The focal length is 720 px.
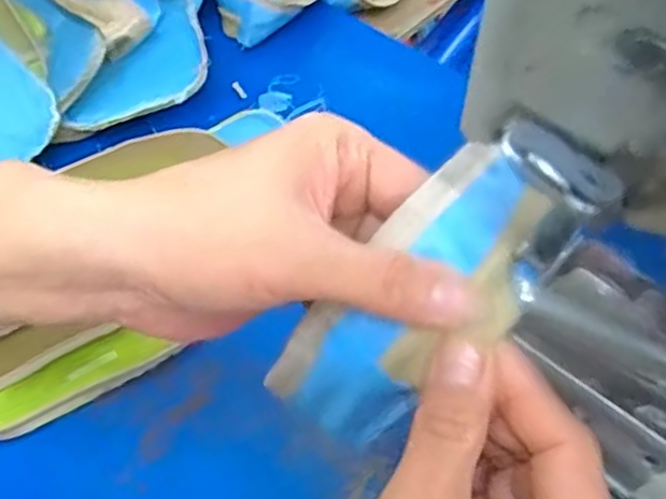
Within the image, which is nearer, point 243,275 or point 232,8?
point 243,275

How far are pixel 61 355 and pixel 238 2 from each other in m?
0.389

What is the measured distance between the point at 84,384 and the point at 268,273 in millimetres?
325

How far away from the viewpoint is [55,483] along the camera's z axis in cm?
47.2

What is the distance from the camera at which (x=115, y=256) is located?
0.757 ft

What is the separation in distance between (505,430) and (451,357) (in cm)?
3.6

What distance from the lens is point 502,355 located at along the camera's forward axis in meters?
0.238

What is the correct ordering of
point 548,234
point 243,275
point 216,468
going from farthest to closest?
point 216,468 → point 548,234 → point 243,275

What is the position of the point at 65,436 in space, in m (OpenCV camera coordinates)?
(-0.182, 0.127, 0.485)

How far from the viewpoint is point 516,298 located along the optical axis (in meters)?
0.249

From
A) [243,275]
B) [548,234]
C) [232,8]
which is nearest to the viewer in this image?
[243,275]

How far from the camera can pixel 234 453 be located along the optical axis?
477mm

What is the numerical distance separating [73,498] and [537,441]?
34.7cm

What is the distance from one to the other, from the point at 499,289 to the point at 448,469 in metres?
0.064

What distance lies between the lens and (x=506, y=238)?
0.850 ft

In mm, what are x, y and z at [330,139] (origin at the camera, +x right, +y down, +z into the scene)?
(-1, -39, 255)

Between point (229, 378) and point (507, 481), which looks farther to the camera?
point (229, 378)

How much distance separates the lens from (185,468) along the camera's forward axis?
0.475 metres

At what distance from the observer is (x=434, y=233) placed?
24.8 cm

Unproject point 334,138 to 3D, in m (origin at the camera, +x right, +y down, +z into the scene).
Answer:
(0.000, -0.039, 0.255)

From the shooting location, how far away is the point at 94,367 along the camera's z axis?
1.646 ft

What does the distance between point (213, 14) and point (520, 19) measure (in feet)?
2.013

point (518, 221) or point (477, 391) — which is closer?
point (477, 391)
